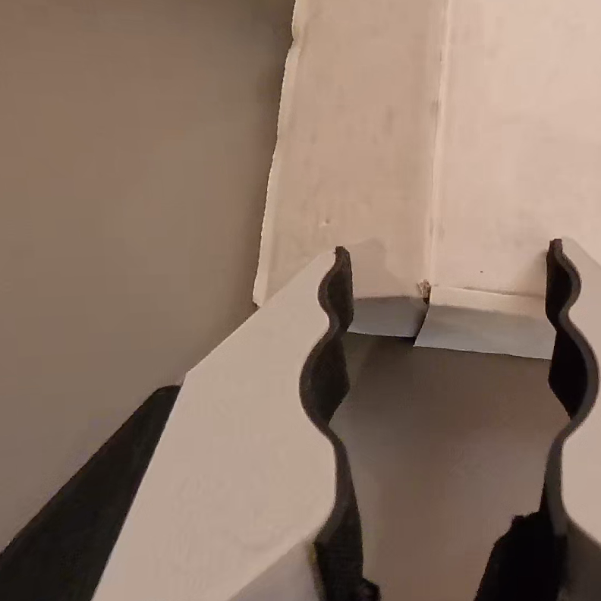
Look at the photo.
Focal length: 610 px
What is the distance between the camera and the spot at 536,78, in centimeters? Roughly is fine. Approx. 15 cm
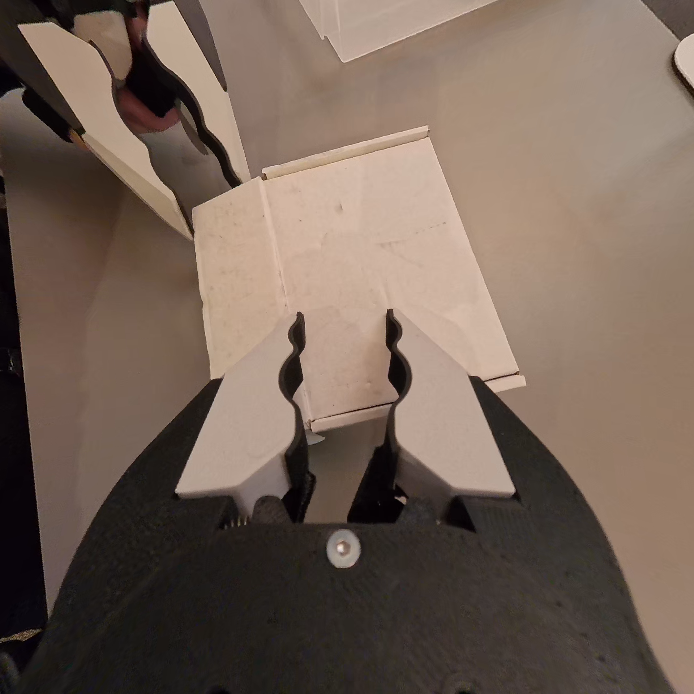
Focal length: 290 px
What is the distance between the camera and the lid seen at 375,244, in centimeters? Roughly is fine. Approx. 16 cm
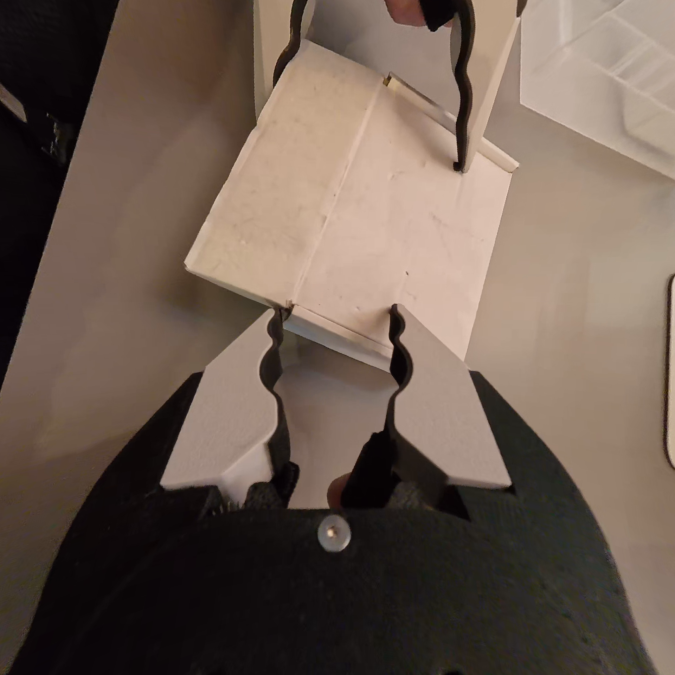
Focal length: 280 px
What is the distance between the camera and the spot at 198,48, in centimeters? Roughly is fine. Approx. 18 cm
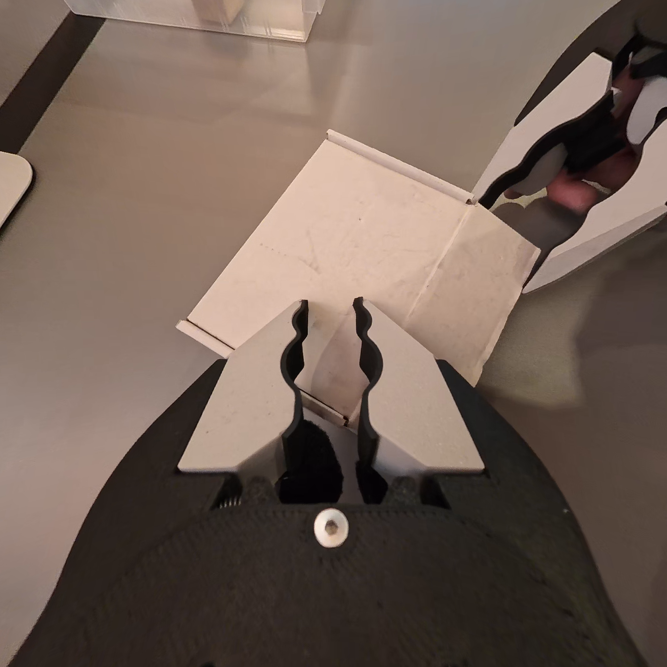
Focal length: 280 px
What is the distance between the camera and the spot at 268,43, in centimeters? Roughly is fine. Approx. 29 cm
